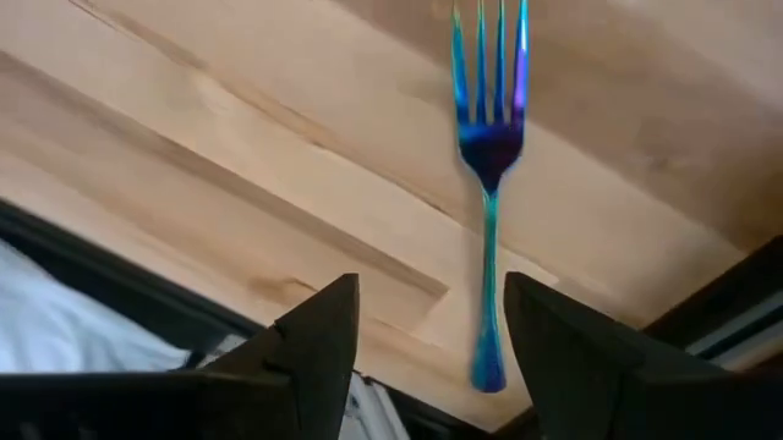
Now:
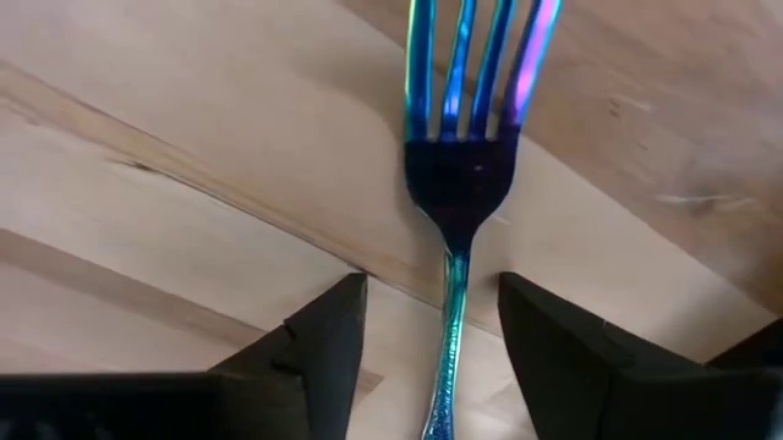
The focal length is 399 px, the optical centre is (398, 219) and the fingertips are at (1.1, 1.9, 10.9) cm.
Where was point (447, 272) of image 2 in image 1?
[486, 208]
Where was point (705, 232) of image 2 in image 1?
[666, 183]
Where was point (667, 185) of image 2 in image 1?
[627, 148]
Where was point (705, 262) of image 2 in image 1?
[673, 204]
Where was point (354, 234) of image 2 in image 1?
[429, 182]
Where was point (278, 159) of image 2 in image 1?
[389, 138]
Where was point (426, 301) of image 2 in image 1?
[473, 229]
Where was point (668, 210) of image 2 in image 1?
[633, 167]
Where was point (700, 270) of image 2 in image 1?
[671, 213]
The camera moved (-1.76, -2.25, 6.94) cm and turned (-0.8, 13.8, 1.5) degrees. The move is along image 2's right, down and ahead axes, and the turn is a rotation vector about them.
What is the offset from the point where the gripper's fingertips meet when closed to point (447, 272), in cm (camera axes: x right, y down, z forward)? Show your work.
Match in image 1: (486, 208)
Lens distortion: small
Without the rotation = (486, 208) rotated by (0.8, -13.8, -1.5) degrees = (388, 202)
Parallax in y = 202 - 272 = -70 px
Pixels from centre = 202 - 219 = -17 px
Depth = (focal length × move down - pixels from centre × move ahead) / parallax = (399 × (-2.25) - (-17) × 6.94) / (-70) = (-897.75 - (-117.98)) / (-70) = -779.77 / (-70) = 11.1 cm
Right of the camera = (x - centre x) × depth / focal length = (447 - 398) × 11.1 / 399 = 1.4 cm
Down from the camera = (y - centre y) × depth / focal length = (272 - 219) × 11.1 / 399 = 1.5 cm
Offset = (right, down, depth) - fingertips = (1.4, 1.5, 11.1) - (1.1, 1.9, 10.9) = (0.3, -0.4, 0.2) cm
Between the fingers? yes
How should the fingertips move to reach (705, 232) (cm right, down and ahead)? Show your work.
Match in image 1: (666, 183)
Lens distortion: small
Without the rotation = (666, 183) rotated by (0.8, -13.8, -1.5) degrees = (543, 177)
Parallax in x = 543 - 705 = -162 px
Pixels from centre = 543 - 398 = 145 px
Depth = (focal length × move right - pixels from centre × move ahead) / parallax = (399 × (-1.76) - 145 × 6.94) / (-162) = (-702.24 - 1006.3) / (-162) = -1708.54 / (-162) = 10.5 cm
Right of the camera ≈ 8.2 cm
Down from the camera ≈ 0.4 cm
Offset = (right, down, depth) - fingertips = (8.2, 0.4, 10.5) - (1.1, 1.9, 10.9) = (7.1, -1.5, -0.4) cm
Between the fingers? no
